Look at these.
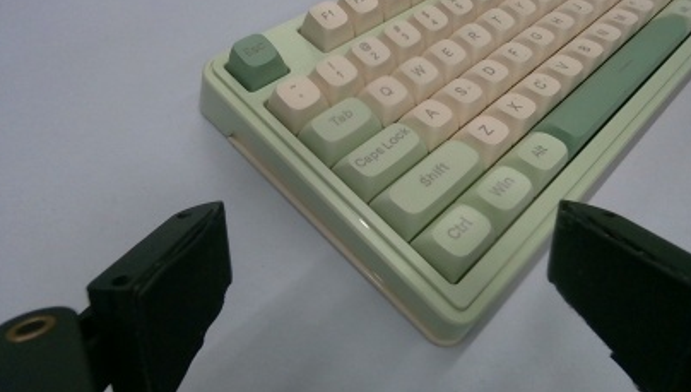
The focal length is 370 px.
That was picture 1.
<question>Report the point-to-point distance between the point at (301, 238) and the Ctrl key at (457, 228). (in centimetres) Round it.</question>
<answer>6 cm</answer>
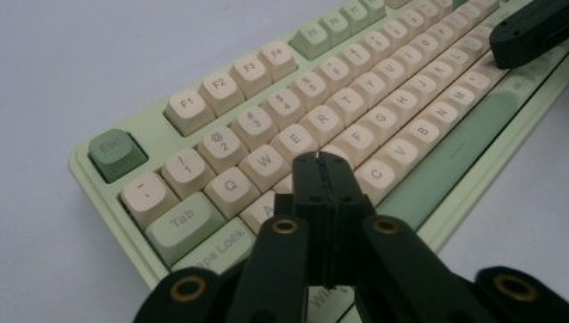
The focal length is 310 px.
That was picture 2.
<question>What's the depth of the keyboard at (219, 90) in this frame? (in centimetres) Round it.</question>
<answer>15 cm</answer>
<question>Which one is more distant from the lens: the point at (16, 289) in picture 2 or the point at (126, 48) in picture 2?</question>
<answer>the point at (126, 48) in picture 2</answer>
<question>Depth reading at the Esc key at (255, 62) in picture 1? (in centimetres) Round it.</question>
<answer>14 cm</answer>
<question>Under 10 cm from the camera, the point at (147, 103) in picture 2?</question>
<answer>no</answer>
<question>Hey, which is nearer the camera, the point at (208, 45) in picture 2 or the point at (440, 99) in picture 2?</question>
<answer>the point at (440, 99) in picture 2</answer>
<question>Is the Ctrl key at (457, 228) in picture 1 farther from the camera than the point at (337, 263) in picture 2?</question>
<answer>yes</answer>
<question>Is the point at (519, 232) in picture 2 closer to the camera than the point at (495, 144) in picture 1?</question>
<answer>no</answer>
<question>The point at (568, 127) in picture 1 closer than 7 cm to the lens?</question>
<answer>no</answer>
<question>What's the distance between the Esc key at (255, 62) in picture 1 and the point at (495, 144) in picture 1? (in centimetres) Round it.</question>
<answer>9 cm</answer>
